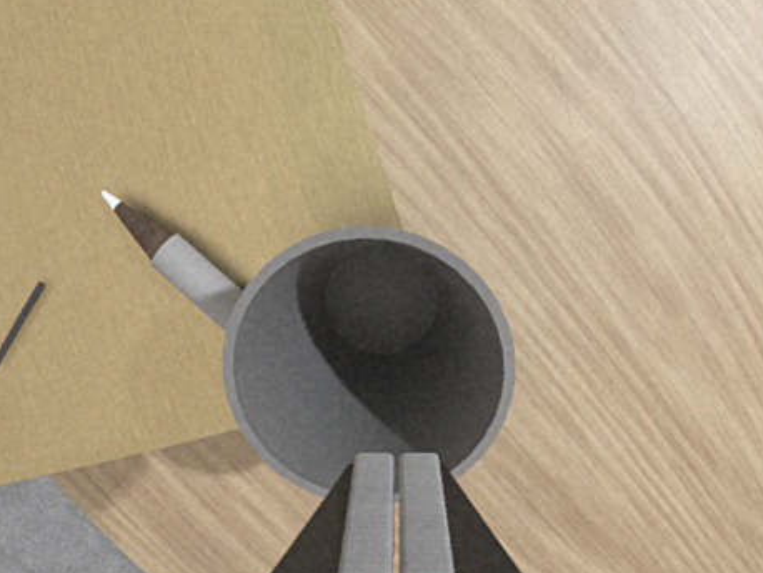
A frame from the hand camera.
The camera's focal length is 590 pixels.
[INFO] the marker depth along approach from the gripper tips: 0.144 m
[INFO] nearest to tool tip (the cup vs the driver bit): the cup
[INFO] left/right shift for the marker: 0.089 m left
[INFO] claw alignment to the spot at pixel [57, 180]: 0.160 m left; 0.056 m up
